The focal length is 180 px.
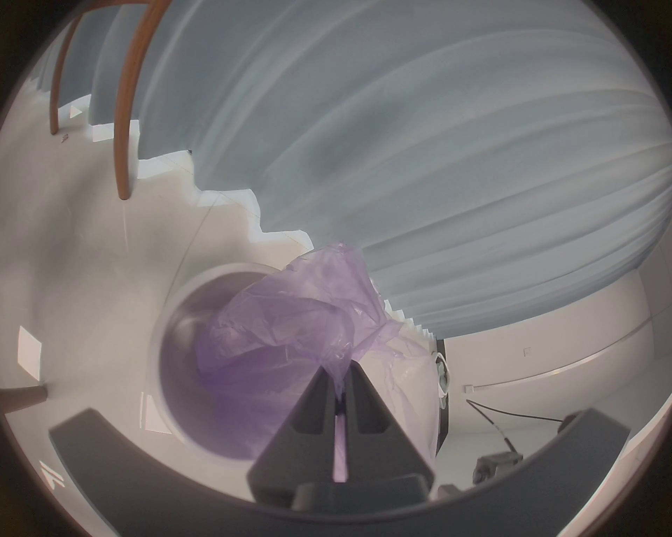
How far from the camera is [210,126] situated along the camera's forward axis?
258 millimetres

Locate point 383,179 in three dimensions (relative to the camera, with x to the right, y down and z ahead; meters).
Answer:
(0.106, -0.200, 0.376)

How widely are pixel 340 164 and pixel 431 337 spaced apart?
179.7 cm

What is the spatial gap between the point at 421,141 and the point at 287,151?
0.901ft

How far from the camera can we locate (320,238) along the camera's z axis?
0.550 m

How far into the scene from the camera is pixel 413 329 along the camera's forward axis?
3.984ft

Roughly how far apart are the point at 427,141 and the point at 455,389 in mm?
2203

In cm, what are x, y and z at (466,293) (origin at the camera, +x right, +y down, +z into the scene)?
(61.6, 11.7, 74.4)

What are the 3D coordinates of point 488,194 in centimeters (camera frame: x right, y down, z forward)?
(33.3, -16.4, 30.6)

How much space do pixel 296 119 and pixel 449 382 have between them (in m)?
2.171

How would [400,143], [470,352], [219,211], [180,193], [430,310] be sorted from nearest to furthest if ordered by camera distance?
[400,143] < [180,193] < [219,211] < [430,310] < [470,352]

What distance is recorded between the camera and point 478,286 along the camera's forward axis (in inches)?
26.87

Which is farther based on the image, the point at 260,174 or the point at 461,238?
the point at 461,238

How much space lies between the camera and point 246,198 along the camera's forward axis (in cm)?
45.9

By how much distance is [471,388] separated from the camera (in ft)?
4.427

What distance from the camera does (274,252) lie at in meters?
0.517

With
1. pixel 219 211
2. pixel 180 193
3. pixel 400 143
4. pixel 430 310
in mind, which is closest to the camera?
pixel 400 143

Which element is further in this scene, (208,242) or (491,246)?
(491,246)

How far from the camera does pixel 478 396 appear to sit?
128.0 centimetres

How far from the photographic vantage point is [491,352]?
1330mm

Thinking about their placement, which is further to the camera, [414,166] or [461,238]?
[461,238]

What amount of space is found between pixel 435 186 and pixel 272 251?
45.5 centimetres

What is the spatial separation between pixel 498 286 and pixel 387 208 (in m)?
0.711
